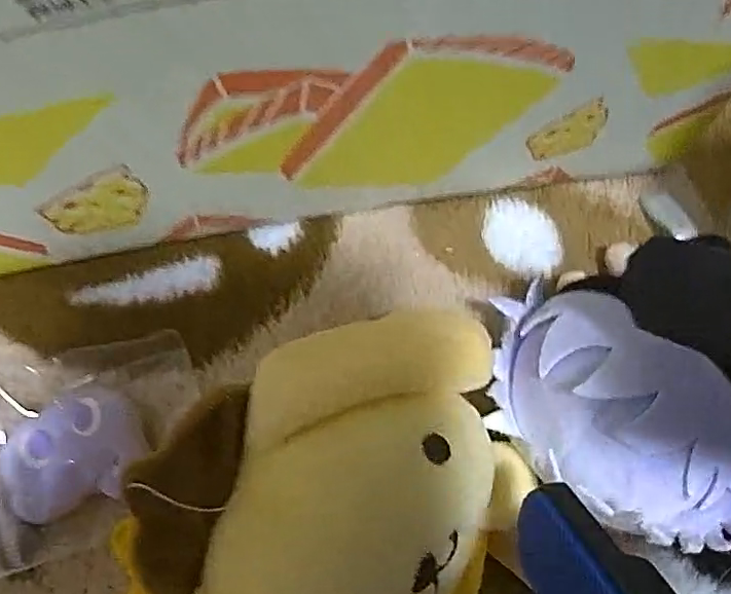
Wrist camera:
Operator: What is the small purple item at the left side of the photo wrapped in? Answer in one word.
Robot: Plastic
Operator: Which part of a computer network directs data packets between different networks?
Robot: A router
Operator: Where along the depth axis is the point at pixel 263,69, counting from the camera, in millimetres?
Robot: Around 117 mm.
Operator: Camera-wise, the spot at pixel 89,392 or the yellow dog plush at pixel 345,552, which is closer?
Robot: The yellow dog plush at pixel 345,552.
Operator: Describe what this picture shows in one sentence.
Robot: A yellow plush toy with brown ears lies on a fuzzy brown and beige patterned surface, between a small purple item in clear plastic and a figure with pale purple hair, with a cheese-patterned panel behind them.
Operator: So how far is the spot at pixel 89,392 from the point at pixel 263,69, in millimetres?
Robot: Around 93 mm.
